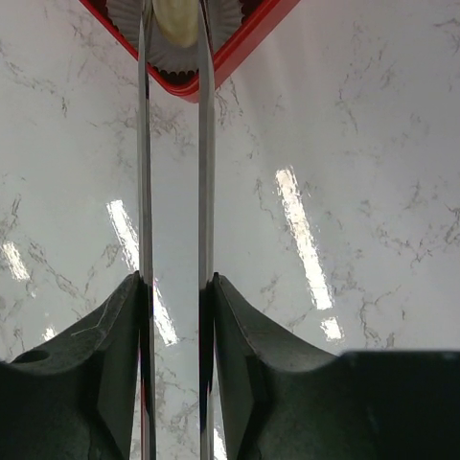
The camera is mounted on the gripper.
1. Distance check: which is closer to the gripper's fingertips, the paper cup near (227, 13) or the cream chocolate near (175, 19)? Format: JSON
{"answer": "cream chocolate"}
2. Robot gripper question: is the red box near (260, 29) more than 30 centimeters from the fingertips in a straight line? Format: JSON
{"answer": false}
